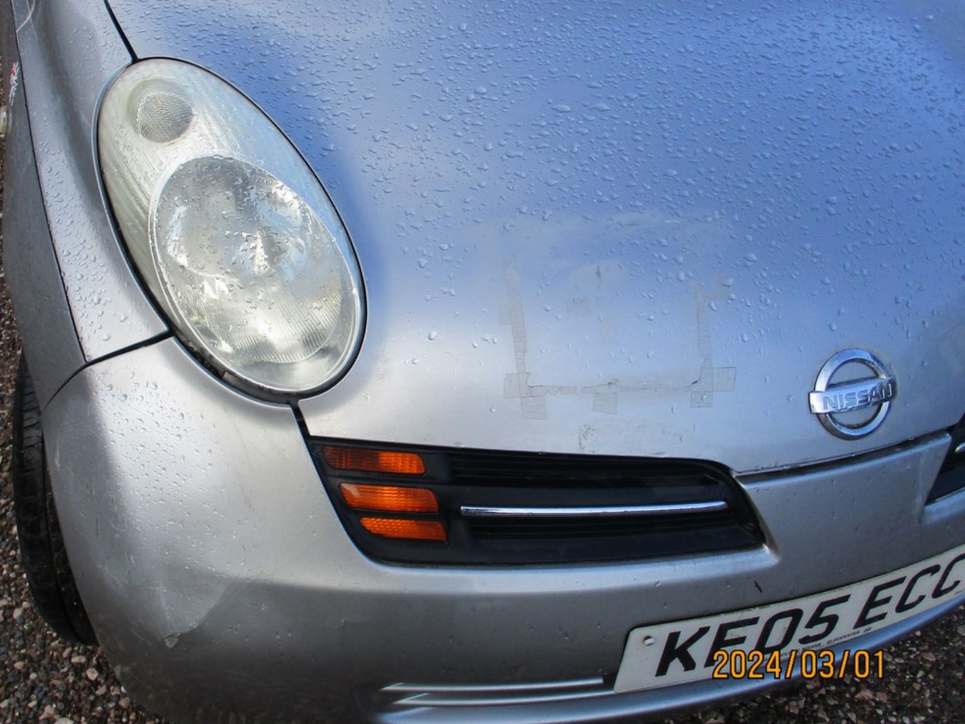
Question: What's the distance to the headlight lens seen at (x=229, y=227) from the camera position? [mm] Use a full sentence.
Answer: From where the picture was taken, the headlight lens seen at (x=229, y=227) is about 1741mm away.

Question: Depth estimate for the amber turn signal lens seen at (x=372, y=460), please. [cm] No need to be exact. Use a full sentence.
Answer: The camera sees the amber turn signal lens seen at (x=372, y=460) at a depth of 166cm.

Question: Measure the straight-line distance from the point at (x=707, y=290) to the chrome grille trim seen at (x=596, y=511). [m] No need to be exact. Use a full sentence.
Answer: The point at (x=707, y=290) and the chrome grille trim seen at (x=596, y=511) sit about 0.30m from each other.

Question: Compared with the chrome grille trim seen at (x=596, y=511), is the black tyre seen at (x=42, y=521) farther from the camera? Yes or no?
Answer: Yes.

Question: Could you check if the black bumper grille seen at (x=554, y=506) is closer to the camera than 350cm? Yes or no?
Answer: Yes.

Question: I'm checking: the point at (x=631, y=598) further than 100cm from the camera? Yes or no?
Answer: Yes.

